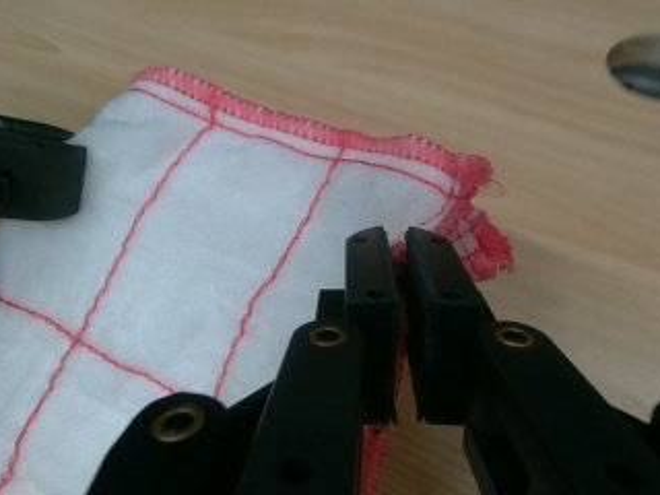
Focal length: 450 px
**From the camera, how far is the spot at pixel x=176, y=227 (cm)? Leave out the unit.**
11.4

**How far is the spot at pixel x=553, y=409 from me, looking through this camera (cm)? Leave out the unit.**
5.4

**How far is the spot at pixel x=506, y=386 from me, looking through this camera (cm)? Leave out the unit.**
6.0

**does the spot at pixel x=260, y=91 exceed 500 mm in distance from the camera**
no

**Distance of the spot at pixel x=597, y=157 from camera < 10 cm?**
no

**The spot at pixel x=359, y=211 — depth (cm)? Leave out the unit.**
10.8

